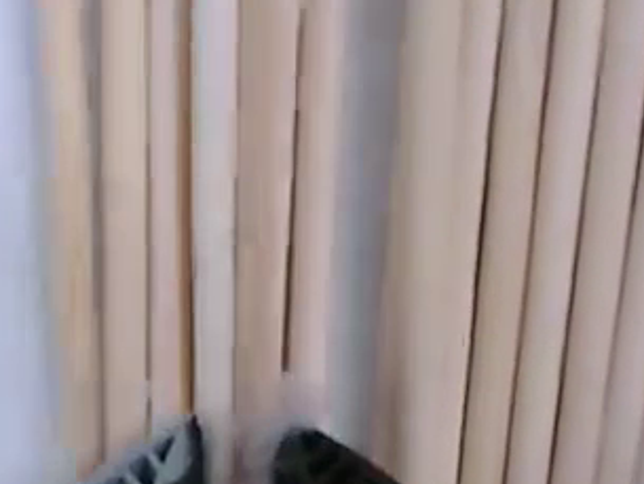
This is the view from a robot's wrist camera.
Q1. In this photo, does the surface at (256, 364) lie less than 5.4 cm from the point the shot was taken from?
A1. nope

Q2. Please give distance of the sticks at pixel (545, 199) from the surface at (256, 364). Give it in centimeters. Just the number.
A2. 4.4

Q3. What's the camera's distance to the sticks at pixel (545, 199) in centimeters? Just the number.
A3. 12.7

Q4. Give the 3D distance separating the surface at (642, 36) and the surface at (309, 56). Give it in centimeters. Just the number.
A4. 4.2

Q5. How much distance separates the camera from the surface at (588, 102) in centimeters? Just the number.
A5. 12.5

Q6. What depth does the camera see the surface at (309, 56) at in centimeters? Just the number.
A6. 12.4

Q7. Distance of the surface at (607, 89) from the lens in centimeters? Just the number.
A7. 12.5

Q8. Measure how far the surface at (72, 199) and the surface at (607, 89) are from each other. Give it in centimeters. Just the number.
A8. 7.0

